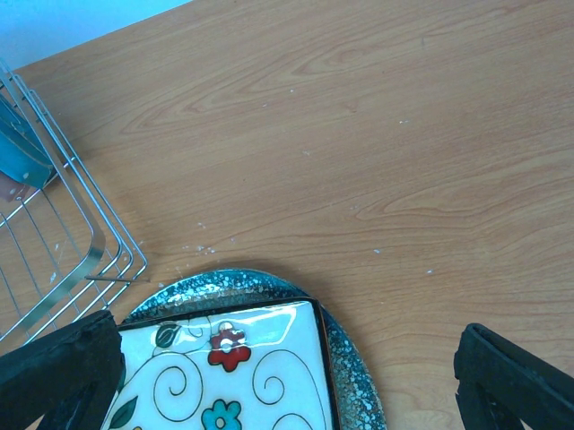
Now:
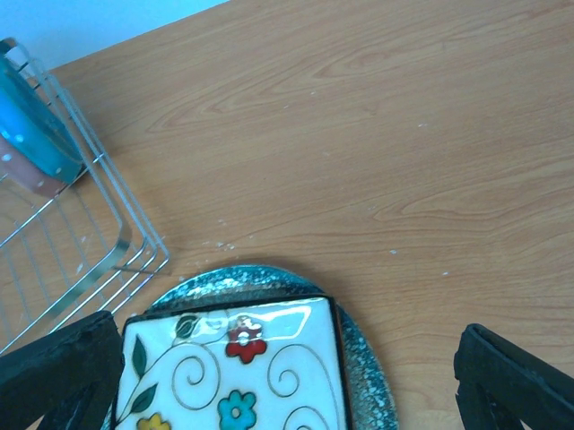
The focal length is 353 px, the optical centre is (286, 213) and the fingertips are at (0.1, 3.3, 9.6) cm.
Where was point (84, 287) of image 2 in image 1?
[57, 297]
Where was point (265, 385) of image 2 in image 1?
[249, 393]
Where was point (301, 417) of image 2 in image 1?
[288, 424]
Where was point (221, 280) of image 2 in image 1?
[202, 286]
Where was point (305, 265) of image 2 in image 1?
[288, 267]
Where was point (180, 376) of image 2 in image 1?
[162, 387]
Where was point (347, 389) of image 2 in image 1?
[334, 393]
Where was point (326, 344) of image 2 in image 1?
[312, 348]
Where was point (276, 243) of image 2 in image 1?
[258, 245]
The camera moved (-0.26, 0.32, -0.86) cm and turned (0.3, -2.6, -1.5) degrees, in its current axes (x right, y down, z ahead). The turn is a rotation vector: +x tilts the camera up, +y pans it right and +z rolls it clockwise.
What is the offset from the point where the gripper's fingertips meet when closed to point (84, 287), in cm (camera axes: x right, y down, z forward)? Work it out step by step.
Match in image 1: (57, 297)
Lens distortion: small
Corrected for the turn = (57, 297) rotated by (-0.3, 2.6, 1.5) degrees = (77, 291)
Parallax in x = 77 − 84 = -7 px, too small to triangulate
Depth ≈ 28.4 cm
Right of the camera ≈ -16.5 cm
Down from the camera ≈ 6.0 cm
Offset = (right, down, depth) − fingertips = (-16.5, 6.0, 28.4) − (0.1, 3.3, 9.6) = (-16.6, 2.7, 18.8) cm
Between the fingers? no
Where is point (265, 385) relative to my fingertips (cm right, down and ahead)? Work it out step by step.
Match in image 1: (249, 393)
Lens distortion: small
Corrected for the turn = (249, 393) rotated by (-0.3, 2.6, 1.5) degrees = (260, 394)
Parallax in y = 394 − 385 = 9 px, too small to triangulate
Depth ≈ 28.8 cm
Right of the camera ≈ -1.8 cm
Down from the camera ≈ 14.2 cm
Offset = (right, down, depth) − fingertips = (-1.8, 14.2, 28.8) − (0.1, 3.3, 9.6) = (-1.9, 10.9, 19.2) cm
Between the fingers? no
